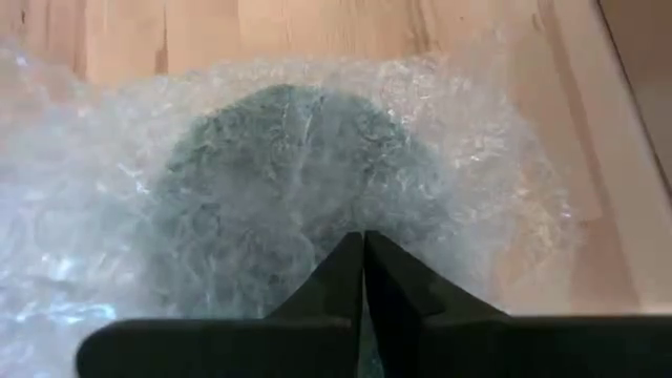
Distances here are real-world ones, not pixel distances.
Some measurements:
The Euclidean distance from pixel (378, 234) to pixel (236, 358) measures 7.1 centimetres.
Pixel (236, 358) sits 3.5 centimetres from the camera.
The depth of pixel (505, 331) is 3.6 centimetres.
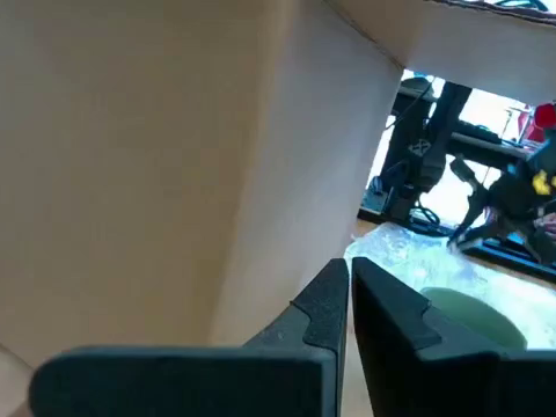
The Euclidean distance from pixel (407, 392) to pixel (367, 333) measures 2.3 centimetres.
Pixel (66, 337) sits 23.2 centimetres from the camera.
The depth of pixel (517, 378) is 3.3 centimetres.
